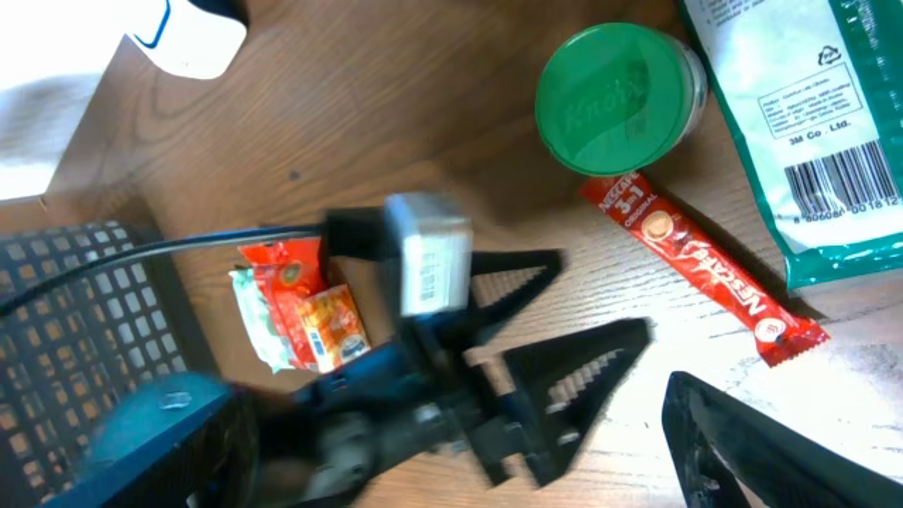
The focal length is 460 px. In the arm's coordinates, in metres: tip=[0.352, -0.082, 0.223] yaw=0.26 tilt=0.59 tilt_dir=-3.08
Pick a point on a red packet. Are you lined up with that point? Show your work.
Red packet: pixel (641, 210)
Going straight down, the gripper lands at: (658, 213)
Error right in the picture: about -0.009 m
Error up in the picture: about 0.000 m
Picture right, in the arm's axes = (cos(yaw), sin(yaw)) = (cos(0.26), sin(0.26)) = (0.966, 0.257)
Picture up, in the arm's axes = (-sin(yaw), cos(yaw)) = (-0.257, 0.966)
Move = error right * picture right + error up * picture up = -0.009 * (0.966, 0.257) + 0.000 * (-0.257, 0.966) = (-0.009, -0.002) m
New position = tip + move = (0.352, -0.082) + (-0.009, -0.002) = (0.343, -0.084) m
Length of the move = sqrt((-0.009)^2 + (-0.002)^2) = 0.009 m
Lined up (within 0.02 m)? 0.009 < 0.02, so yes
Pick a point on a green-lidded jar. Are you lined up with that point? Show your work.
Green-lidded jar: pixel (622, 92)
Going straight down, the gripper lands at: (658, 213)
Error right in the picture: about -0.009 m
Error up in the picture: about 0.068 m
Picture right, in the arm's axes = (cos(yaw), sin(yaw)) = (cos(0.26), sin(0.26)) = (0.966, 0.257)
Picture up, in the arm's axes = (-sin(yaw), cos(yaw)) = (-0.257, 0.966)
Move = error right * picture right + error up * picture up = -0.009 * (0.966, 0.257) + 0.068 * (-0.257, 0.966) = (-0.026, 0.063) m
New position = tip + move = (0.352, -0.082) + (-0.026, 0.063) = (0.326, -0.019) m
Length of the move = sqrt((-0.026)^2 + 0.063^2) = 0.068 m
Lined up (within 0.02 m)? 0.068 >= 0.02, so no
